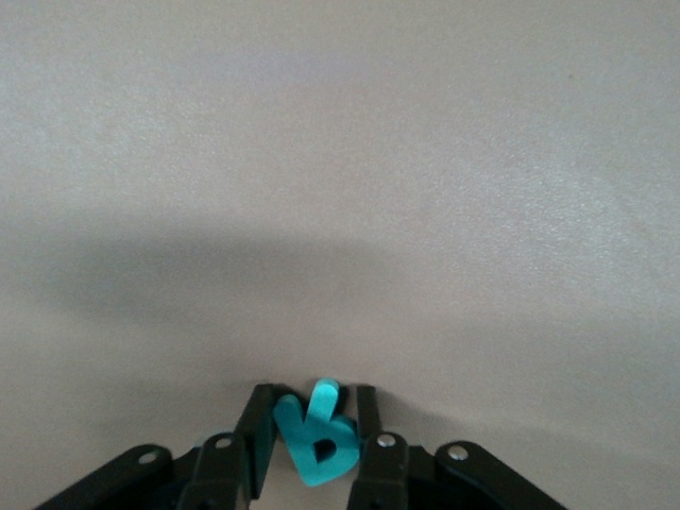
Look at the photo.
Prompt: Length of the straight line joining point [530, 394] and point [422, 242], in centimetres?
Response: 7 centimetres

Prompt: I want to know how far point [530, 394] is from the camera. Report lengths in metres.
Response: 0.15 metres

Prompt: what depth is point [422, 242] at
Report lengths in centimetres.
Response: 15 centimetres

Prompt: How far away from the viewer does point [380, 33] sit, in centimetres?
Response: 15 centimetres

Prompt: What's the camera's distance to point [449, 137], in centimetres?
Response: 15 centimetres

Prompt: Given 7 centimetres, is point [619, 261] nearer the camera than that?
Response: No

